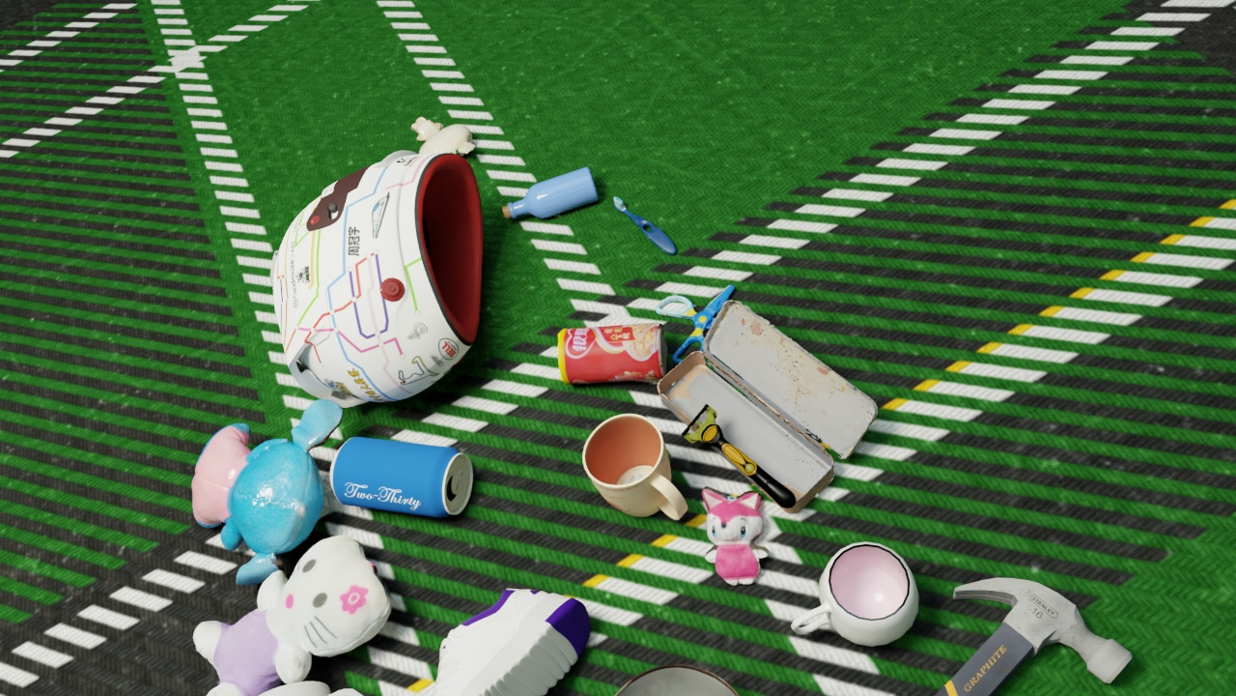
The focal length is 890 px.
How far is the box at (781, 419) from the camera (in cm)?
96.6
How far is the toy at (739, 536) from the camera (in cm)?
90.3
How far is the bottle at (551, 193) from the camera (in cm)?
121.5
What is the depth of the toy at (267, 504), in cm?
101.9
